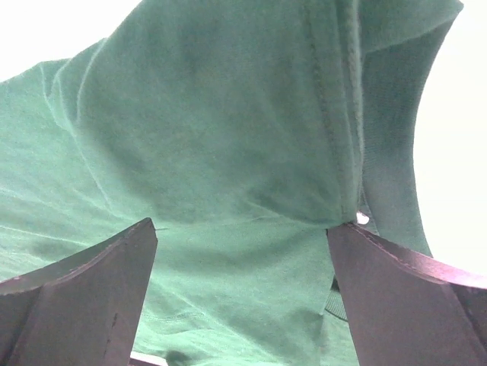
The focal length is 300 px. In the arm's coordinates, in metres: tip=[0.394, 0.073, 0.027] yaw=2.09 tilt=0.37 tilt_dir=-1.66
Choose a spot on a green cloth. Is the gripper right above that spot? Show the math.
Green cloth: at (242, 123)
Going straight down, the gripper lands at: (241, 222)
Error right in the image ≈ 0.001 m
Error up in the image ≈ 0.055 m
Image right, in the arm's axes = (cos(yaw), sin(yaw)) = (cos(2.09), sin(2.09)) = (-0.496, 0.868)
Image up, in the arm's axes = (-sin(yaw), cos(yaw)) = (-0.868, -0.496)
Move = error right · image right + error up · image up = 0.001 · (-0.496, 0.868) + 0.055 · (-0.868, -0.496) = (-0.048, -0.026) m
Target = tip + move = (0.394, 0.073) + (-0.048, -0.026) = (0.346, 0.047) m
Distance to move = √((-0.048)² + (-0.026)²) = 0.055 m
Lined up (within 0.02 m)? 0.055 ≥ 0.02, so no
